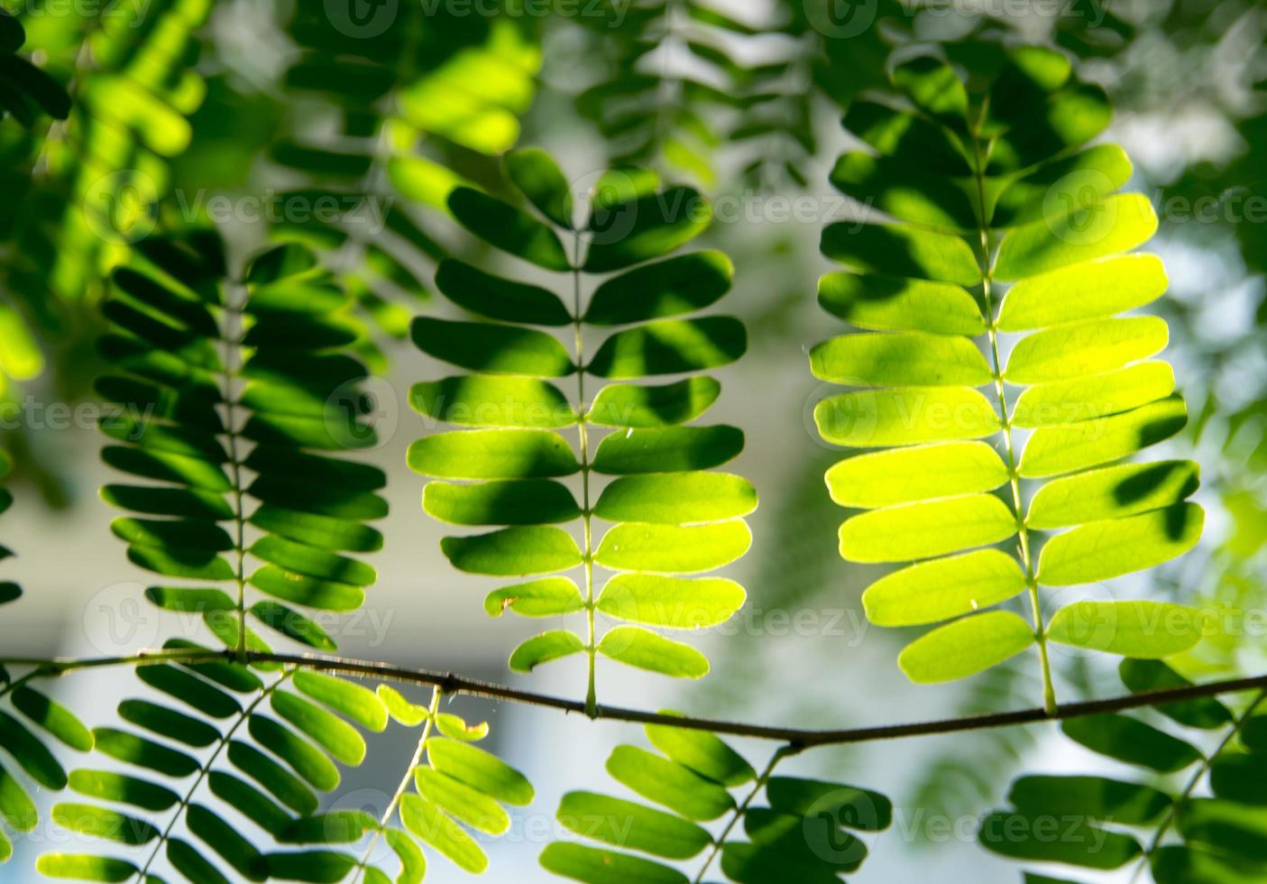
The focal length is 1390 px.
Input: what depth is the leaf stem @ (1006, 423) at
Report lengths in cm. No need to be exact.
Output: approximately 12 cm
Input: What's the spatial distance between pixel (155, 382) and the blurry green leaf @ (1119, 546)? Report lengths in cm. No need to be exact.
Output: approximately 9 cm
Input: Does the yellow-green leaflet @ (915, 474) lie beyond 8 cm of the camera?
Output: yes
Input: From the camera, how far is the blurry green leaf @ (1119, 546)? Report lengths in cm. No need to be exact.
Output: approximately 12 cm
